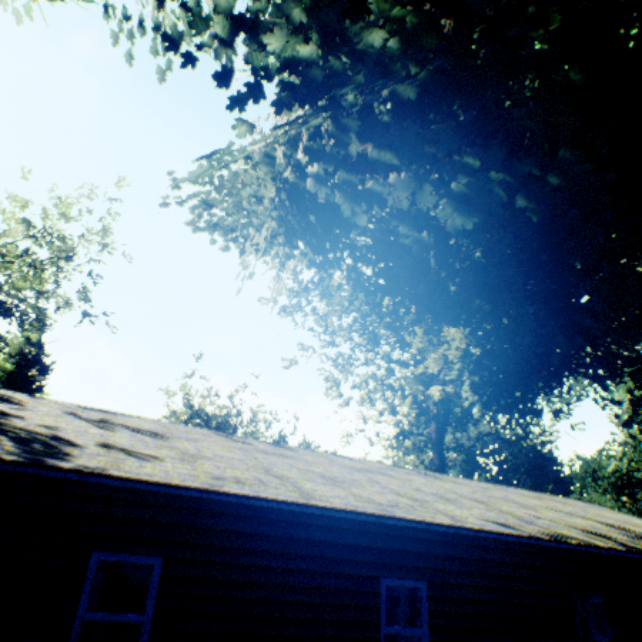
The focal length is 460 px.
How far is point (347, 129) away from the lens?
537cm

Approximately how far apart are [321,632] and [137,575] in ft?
33.1

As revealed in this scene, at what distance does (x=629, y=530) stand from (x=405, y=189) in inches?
477

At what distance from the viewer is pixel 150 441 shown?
8775mm

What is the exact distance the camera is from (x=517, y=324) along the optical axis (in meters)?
11.0

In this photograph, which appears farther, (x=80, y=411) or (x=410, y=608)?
(x=410, y=608)

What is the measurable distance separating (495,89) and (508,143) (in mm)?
2833

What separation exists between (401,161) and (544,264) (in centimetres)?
350

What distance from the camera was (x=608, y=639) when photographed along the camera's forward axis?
10.6m

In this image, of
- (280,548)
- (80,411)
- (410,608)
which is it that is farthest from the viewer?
(410,608)

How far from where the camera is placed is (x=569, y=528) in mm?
10998

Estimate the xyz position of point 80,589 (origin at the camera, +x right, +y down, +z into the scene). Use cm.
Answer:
(-337, 376, 617)

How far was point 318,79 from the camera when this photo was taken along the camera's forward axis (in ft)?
16.8

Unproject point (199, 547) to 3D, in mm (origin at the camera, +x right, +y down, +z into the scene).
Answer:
(-1951, 3578, 7140)

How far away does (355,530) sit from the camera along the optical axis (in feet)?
28.2

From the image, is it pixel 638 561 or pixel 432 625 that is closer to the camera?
pixel 432 625

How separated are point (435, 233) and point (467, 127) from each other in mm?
2364

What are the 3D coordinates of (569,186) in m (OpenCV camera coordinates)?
(3.40, -1.87, 6.62)

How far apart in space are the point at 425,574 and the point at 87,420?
24.6 feet

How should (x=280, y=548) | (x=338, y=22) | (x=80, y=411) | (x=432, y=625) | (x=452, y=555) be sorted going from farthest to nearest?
1. (x=80, y=411)
2. (x=452, y=555)
3. (x=432, y=625)
4. (x=280, y=548)
5. (x=338, y=22)

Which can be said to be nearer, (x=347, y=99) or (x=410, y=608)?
(x=347, y=99)

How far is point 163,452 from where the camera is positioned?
7.96m

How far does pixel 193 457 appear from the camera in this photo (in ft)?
27.1
